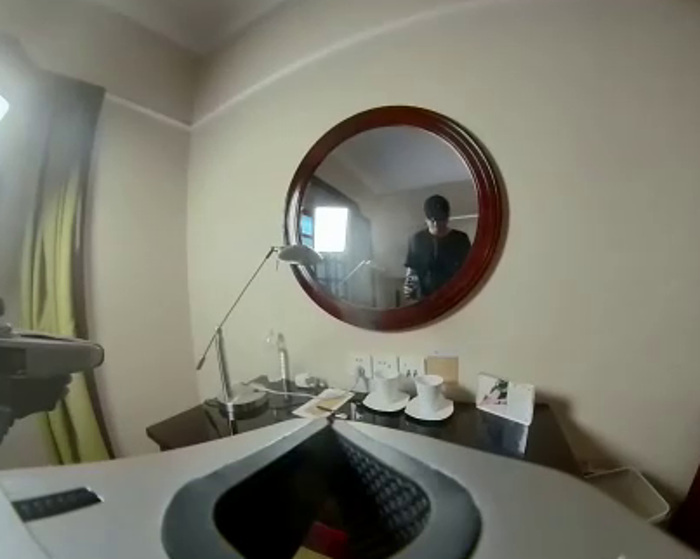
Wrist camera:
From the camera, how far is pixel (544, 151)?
26.7 in

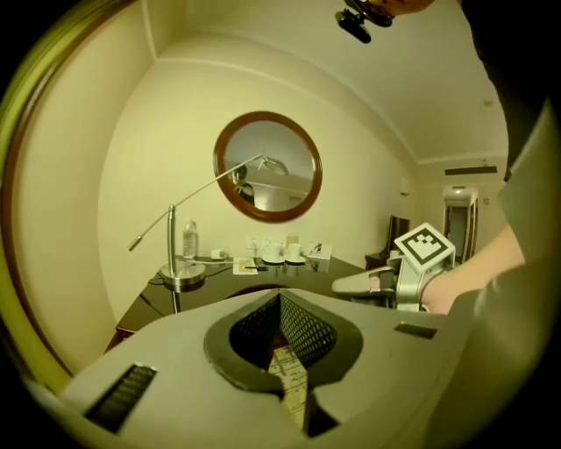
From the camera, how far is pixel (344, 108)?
43.4 in

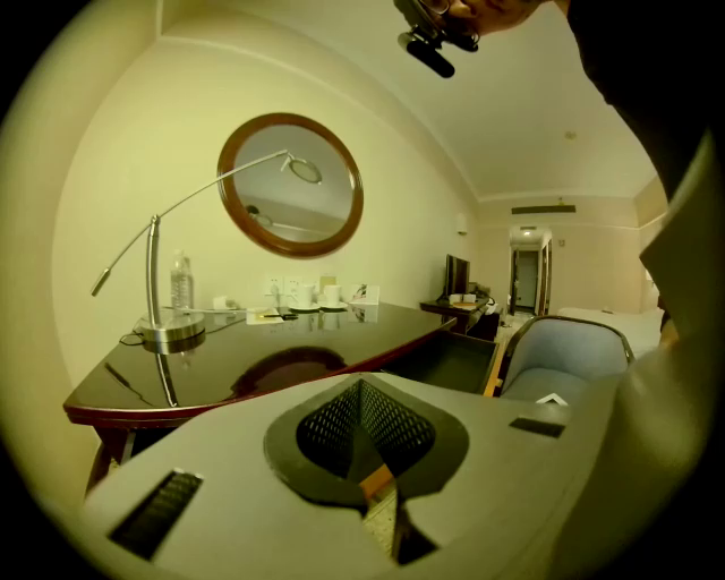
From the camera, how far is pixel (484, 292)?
105.3 in

